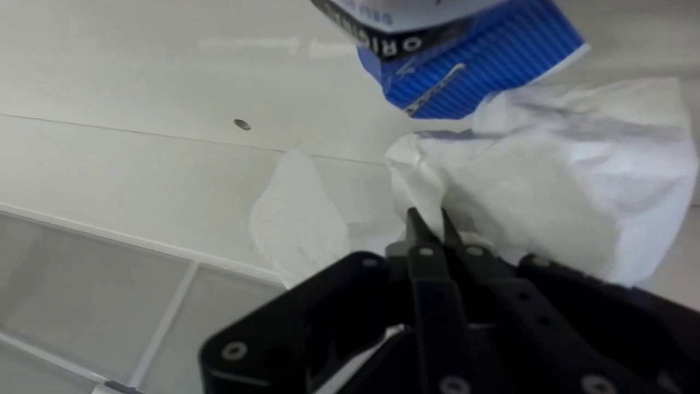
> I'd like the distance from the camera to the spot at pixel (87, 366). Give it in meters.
About 0.30 meters.
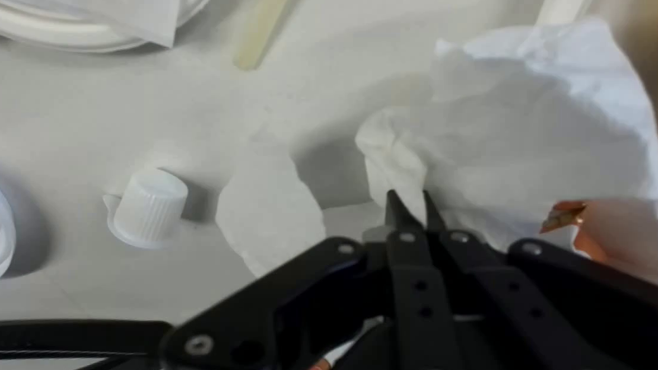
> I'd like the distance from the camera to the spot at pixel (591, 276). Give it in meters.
About 0.11 meters.
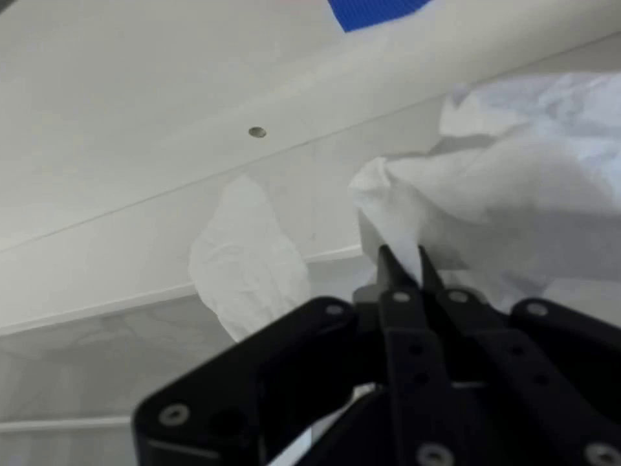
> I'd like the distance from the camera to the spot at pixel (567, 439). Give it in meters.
About 0.07 meters.
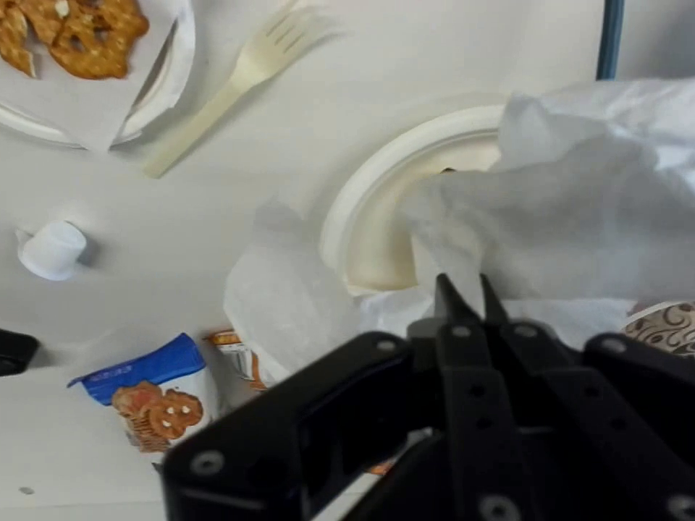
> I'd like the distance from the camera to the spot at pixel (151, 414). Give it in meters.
About 0.41 meters.
